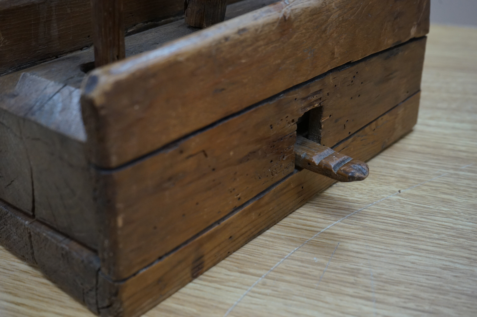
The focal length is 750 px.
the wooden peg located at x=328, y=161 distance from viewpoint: 0.437 meters
